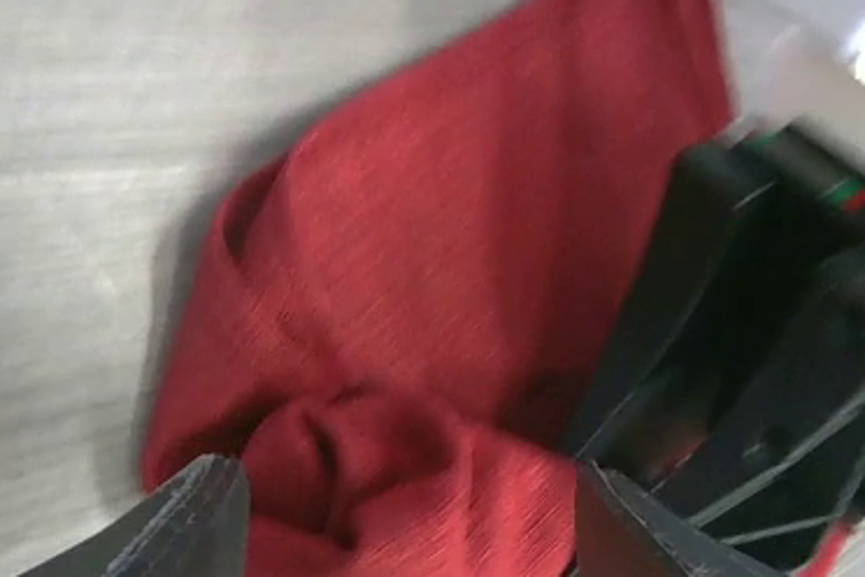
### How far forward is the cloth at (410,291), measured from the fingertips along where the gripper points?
7.5 centimetres

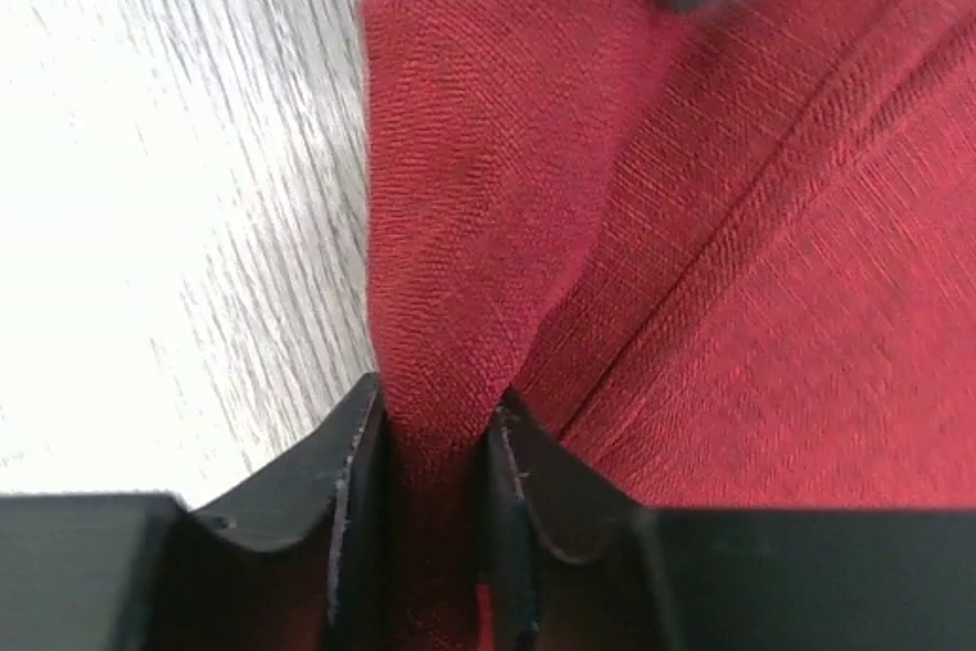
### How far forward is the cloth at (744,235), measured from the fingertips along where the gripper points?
2.5 centimetres

